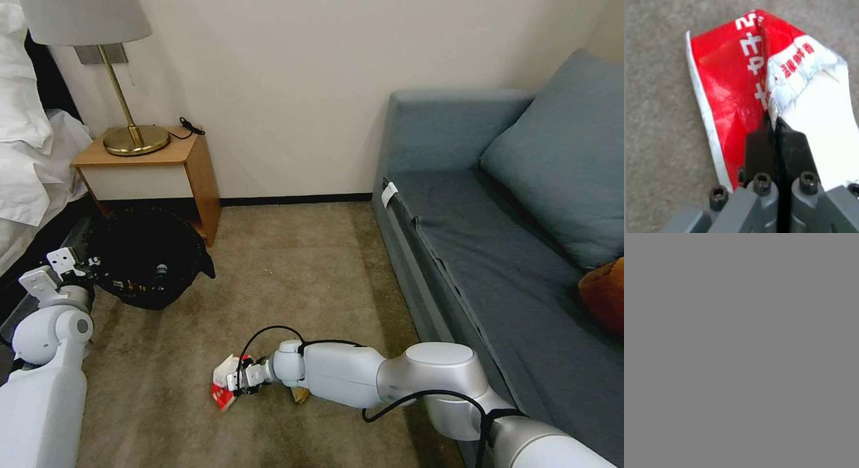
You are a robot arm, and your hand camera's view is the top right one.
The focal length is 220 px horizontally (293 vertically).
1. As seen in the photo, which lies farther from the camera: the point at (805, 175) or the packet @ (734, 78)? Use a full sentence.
Between the point at (805, 175) and the packet @ (734, 78), the more distant from the lens is the packet @ (734, 78).
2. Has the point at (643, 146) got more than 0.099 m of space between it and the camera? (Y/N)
Y.
